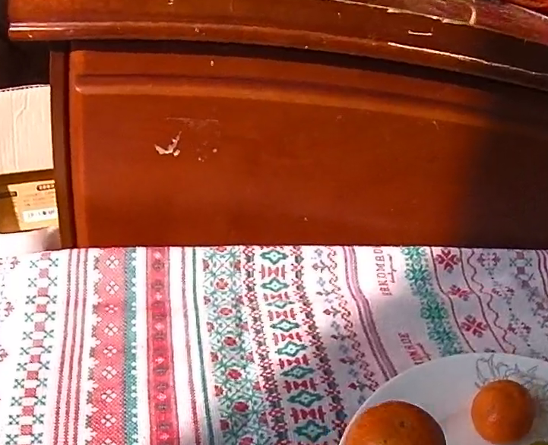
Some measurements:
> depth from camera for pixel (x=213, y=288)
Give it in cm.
33.2
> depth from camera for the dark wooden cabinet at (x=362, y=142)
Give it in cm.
34.1
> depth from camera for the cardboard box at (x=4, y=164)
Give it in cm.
44.9
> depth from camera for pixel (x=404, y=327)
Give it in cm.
32.3
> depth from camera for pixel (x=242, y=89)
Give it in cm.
31.9
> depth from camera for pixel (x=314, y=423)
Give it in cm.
25.2
